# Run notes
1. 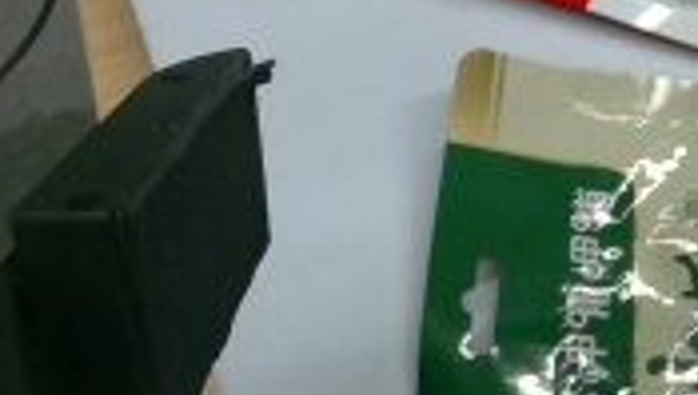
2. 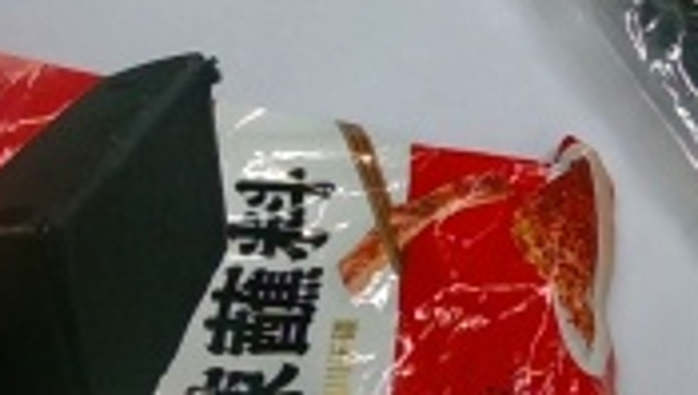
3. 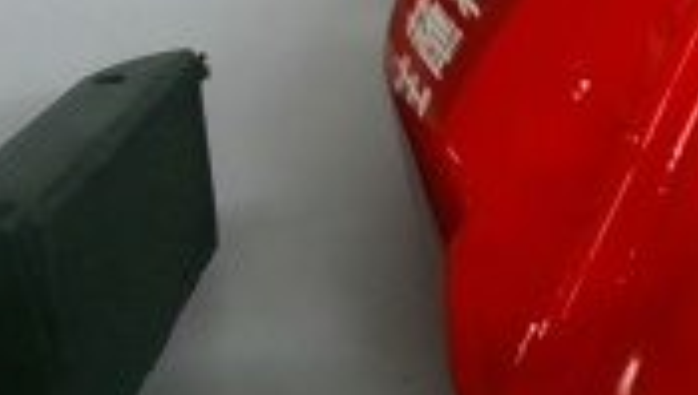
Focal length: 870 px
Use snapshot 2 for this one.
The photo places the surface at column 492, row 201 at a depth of 22.8 cm.
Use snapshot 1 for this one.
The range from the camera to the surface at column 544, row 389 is 18.6 cm.
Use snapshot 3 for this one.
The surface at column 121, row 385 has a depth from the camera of 8.2 cm.
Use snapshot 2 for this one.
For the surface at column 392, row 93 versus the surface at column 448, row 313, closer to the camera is the surface at column 448, row 313.
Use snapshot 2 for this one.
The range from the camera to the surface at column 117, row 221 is 8.2 cm.
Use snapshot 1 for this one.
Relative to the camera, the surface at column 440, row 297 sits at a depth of 19.8 cm.
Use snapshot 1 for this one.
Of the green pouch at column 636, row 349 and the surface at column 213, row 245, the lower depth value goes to the surface at column 213, row 245.
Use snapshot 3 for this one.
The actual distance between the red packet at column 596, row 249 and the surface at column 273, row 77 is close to 5.1 cm.
